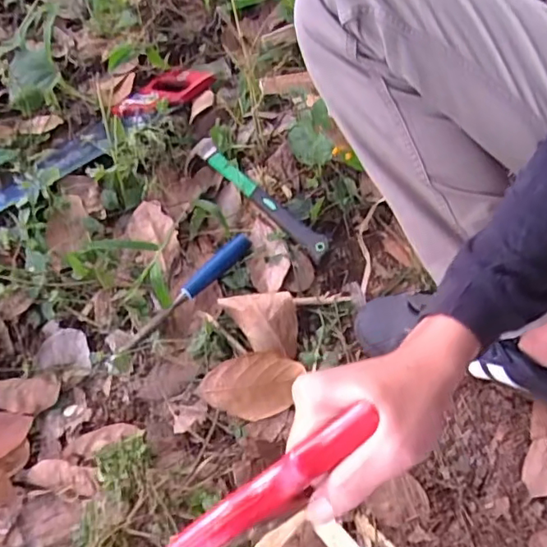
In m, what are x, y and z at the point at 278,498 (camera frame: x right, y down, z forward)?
(0.003, 0.122, 0.316)

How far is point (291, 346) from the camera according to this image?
2.188 ft

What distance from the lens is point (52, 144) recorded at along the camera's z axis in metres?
0.840

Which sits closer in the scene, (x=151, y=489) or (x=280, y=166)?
(x=151, y=489)

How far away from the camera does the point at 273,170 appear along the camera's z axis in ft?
2.505

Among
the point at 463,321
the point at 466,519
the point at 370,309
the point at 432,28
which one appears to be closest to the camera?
the point at 463,321

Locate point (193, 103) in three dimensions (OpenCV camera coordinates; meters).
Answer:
(-0.120, -0.257, 0.822)

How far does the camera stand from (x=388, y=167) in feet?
1.742

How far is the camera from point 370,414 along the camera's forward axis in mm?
313

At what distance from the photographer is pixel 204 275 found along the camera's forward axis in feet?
2.308

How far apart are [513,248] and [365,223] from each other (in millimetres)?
396

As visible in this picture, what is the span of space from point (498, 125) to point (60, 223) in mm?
563

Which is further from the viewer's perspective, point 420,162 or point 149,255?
point 149,255

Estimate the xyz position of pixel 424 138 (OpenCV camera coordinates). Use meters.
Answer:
(0.136, -0.122, 0.487)

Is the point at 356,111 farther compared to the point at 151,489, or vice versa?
the point at 151,489

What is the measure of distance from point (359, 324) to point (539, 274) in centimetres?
32.9

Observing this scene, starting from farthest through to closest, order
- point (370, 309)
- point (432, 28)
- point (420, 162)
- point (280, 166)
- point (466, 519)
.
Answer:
point (280, 166) → point (370, 309) → point (466, 519) → point (420, 162) → point (432, 28)

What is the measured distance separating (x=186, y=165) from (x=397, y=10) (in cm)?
42.2

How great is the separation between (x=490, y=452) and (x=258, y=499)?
1.325 ft

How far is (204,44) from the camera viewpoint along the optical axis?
0.867 meters

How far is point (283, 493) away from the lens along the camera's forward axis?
316mm

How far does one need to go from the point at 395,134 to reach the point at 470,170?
2.98 inches

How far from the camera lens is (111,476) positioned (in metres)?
0.592
